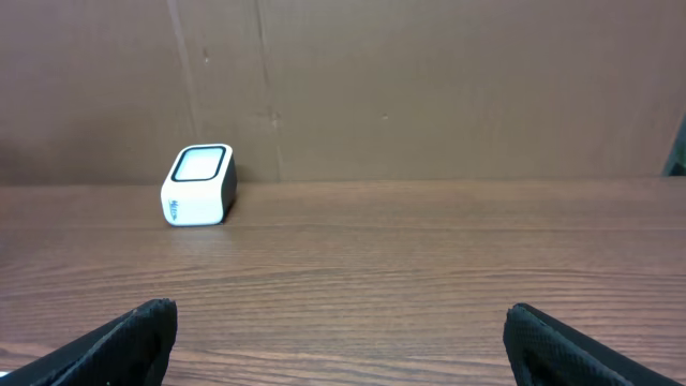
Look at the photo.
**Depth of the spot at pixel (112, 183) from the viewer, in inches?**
27.6

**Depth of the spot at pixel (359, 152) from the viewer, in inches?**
24.4

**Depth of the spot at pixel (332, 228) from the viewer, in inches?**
19.4

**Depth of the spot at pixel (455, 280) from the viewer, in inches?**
14.9

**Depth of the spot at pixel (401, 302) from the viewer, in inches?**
13.9

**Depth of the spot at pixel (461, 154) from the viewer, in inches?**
23.7

